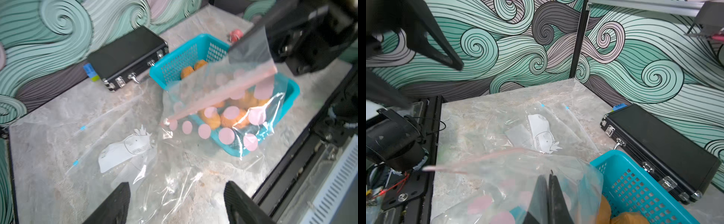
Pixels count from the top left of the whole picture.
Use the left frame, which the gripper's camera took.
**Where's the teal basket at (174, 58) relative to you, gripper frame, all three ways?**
8 mm to the left / 54 mm up / 404 mm forward

